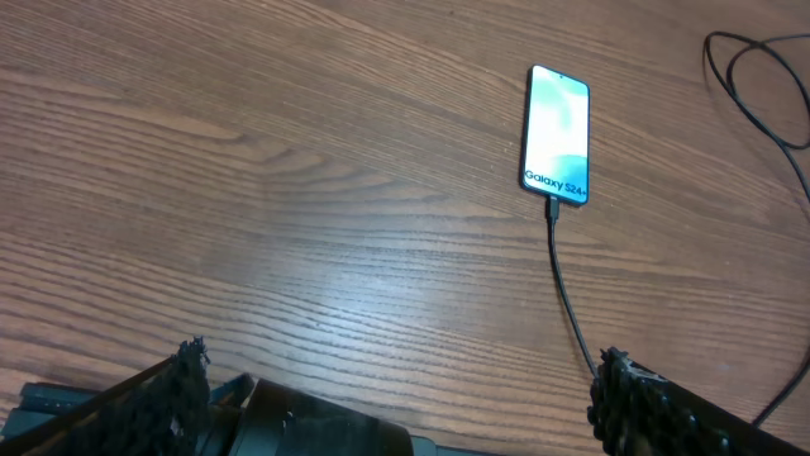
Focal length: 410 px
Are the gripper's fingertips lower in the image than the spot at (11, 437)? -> No.
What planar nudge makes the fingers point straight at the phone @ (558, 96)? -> Right by 167 millimeters, then up by 4 millimeters.
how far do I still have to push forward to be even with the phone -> Approx. 397 millimeters.
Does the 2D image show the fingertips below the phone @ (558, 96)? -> Yes.
